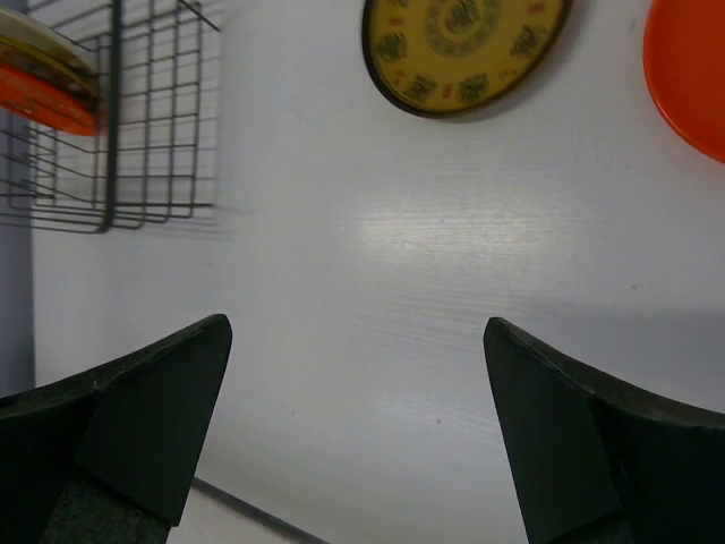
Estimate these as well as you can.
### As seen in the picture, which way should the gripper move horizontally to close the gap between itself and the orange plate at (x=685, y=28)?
right

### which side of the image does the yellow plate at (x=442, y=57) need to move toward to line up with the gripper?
left

